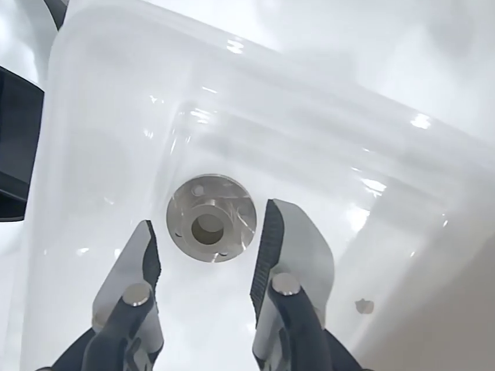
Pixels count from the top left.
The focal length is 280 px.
### What's the minimum gripper opening that fits around the grey metal hub seen at (212, 220)? Report lengths in centimetres. A rough figure will do.
That'd be about 6 centimeters.

### what is distance of the grey metal hub seen at (212, 220) to the camera
Report lengths in centimetres. A rough figure will do.
That's 17 centimeters.

